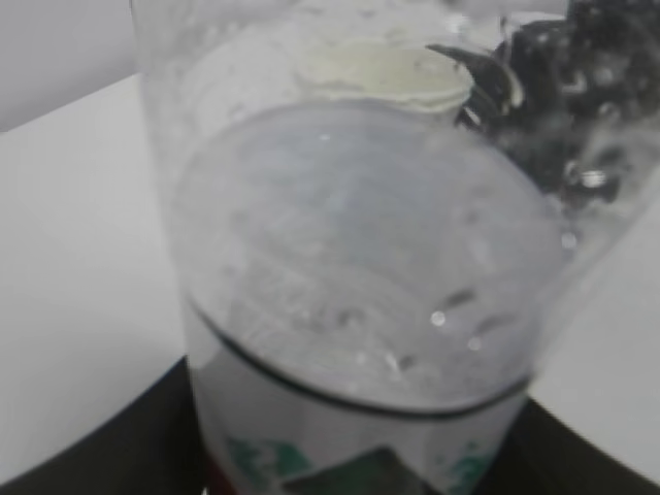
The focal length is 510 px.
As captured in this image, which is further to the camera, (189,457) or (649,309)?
(649,309)

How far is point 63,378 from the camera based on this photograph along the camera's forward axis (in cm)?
20.1

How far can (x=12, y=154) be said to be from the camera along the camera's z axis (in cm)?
32.7

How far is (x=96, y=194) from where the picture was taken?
298 mm

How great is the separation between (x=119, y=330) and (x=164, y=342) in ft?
0.07

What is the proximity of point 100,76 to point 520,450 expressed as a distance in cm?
40.7

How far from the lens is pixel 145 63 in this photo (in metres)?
0.40

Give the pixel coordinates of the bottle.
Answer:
[362,259]

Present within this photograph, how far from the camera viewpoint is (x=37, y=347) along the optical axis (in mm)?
212

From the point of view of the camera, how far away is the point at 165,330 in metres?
0.22

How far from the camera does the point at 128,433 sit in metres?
0.08

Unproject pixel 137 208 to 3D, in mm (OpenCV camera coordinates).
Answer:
(-109, -12, 289)

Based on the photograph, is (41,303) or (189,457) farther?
(41,303)

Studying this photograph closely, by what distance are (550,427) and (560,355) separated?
6.03 inches

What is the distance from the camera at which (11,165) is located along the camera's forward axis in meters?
0.32

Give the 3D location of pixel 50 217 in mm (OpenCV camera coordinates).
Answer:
(-153, -7, 280)

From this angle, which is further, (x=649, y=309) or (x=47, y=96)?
(x=47, y=96)

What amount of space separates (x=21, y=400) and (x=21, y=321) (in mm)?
42
